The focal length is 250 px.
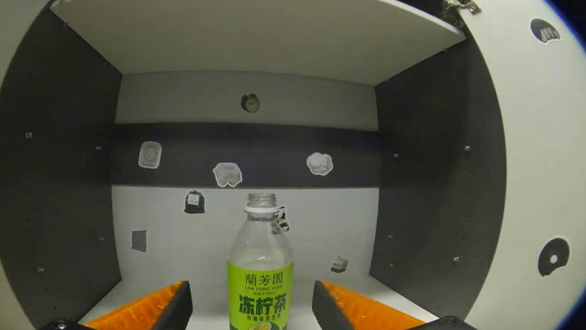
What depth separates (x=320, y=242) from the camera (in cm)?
40.7

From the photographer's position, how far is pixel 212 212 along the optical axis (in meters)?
0.36

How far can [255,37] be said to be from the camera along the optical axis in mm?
281

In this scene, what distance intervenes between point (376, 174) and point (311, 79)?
0.733ft

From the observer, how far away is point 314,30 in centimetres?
26.5

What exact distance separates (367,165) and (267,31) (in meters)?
0.29

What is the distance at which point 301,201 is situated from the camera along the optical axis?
398 mm

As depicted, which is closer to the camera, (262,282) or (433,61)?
(262,282)

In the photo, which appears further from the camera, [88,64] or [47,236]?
[88,64]

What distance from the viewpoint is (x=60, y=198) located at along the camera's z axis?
17.3 centimetres

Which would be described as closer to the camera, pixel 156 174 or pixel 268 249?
pixel 268 249

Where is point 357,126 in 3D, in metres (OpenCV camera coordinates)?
(0.118, -0.079, 0.426)

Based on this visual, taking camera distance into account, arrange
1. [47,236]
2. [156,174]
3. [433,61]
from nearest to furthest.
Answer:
[47,236]
[433,61]
[156,174]

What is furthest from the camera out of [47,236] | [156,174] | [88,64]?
[156,174]

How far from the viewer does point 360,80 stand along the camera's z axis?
424mm

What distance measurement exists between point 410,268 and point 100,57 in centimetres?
58.3

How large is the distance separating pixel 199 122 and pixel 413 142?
333 millimetres

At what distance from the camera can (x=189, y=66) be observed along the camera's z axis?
1.122ft

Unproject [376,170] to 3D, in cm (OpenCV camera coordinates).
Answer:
(15.5, 1.0, 43.1)

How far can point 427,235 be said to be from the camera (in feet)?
0.97

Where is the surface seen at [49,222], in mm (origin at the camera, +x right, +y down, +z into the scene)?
(-241, 64, 147)

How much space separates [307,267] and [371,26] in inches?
17.01

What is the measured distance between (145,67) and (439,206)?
19.57 inches
